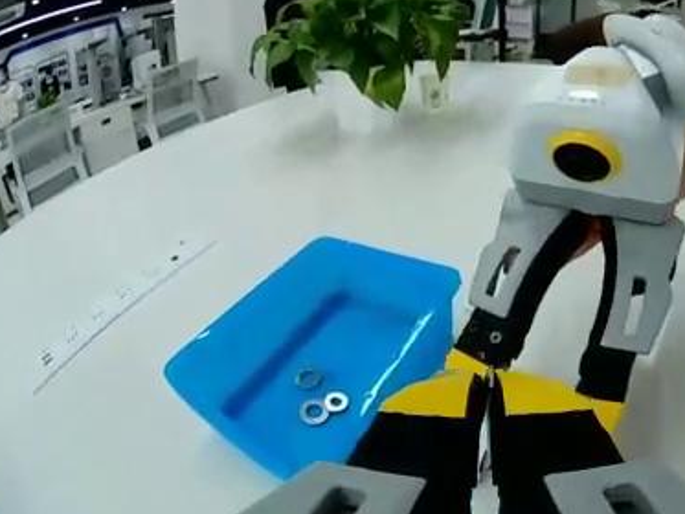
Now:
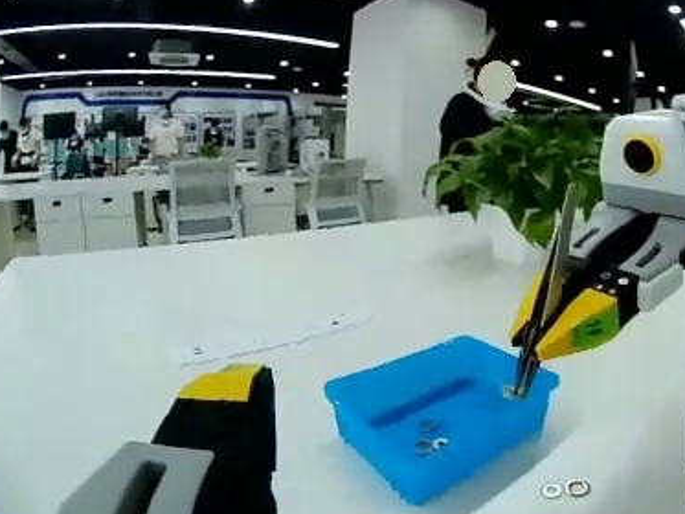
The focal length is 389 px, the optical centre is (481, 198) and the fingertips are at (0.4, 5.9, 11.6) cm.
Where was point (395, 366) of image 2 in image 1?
[244, 308]
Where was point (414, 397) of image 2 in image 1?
[279, 344]
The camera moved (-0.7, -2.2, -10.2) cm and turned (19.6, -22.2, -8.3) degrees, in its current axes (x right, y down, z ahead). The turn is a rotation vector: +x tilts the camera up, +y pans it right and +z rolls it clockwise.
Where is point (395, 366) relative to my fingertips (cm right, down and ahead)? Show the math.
In image 1: (244, 308)
Lens distortion: too large to triangulate
Depth by eye ≈ 32.1 cm
Right of the camera ≈ -7.7 cm
Down from the camera ≈ 15.2 cm
From the fingertips = (right, down, depth) - fingertips = (-7.7, 15.2, 32.1) - (0.4, 5.9, 11.6) = (-8.1, 9.3, 20.5) cm
Is that point where the fingertips would close? no
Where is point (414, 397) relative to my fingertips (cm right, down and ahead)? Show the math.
In image 1: (279, 344)
Lens distortion: too large to triangulate
Depth by eye ≈ 33.2 cm
Right of the camera ≈ -6.4 cm
Down from the camera ≈ 19.0 cm
From the fingertips = (right, down, depth) - fingertips = (-6.4, 19.0, 33.2) - (0.4, 5.9, 11.6) = (-6.8, 13.1, 21.6) cm
Is that point where the fingertips would close? no
